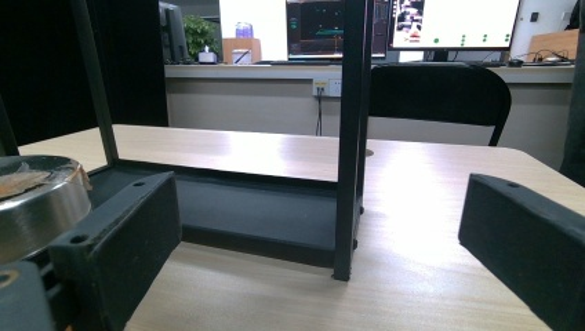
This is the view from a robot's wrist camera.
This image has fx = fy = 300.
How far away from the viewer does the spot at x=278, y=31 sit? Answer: 4.099 metres.
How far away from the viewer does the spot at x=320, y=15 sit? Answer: 1.878 metres.
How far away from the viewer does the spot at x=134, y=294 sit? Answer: 0.068 metres.
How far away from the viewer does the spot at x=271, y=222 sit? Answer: 0.279 metres.
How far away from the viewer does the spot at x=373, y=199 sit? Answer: 0.343 metres.
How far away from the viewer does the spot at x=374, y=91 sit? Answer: 1.035 metres.
